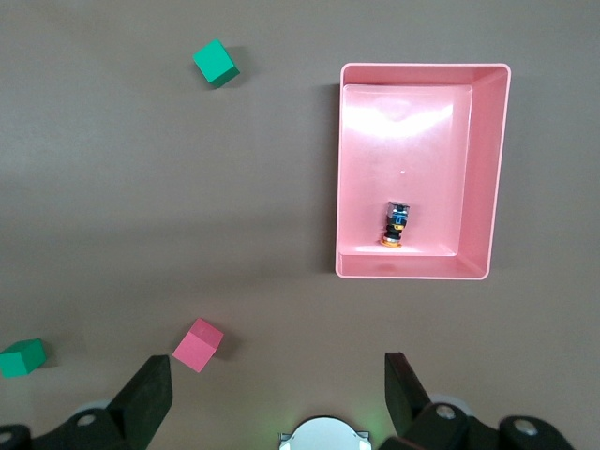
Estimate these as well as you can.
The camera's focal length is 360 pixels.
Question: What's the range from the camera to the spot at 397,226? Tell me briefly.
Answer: It's about 62.0 cm away.

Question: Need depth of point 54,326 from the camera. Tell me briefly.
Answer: 72.2 cm or so.

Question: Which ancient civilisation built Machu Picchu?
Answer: The Inca

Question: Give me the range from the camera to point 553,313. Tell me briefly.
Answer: Close to 68.0 cm.

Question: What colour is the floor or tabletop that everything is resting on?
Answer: Greyish brown

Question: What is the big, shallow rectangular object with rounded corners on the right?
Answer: It is an open plastic bin or tray.

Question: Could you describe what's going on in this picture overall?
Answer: A robot gripper looks down on a plain grey surface with a few coloured blocks scattered on the left. On the right is a pink open bin with a small dark item with blue and orange parts inside it. The black fingers of the gripper reach in from the bottom edge.

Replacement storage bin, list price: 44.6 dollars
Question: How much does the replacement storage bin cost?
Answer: The replacement storage bin costs 44.6 dollars.

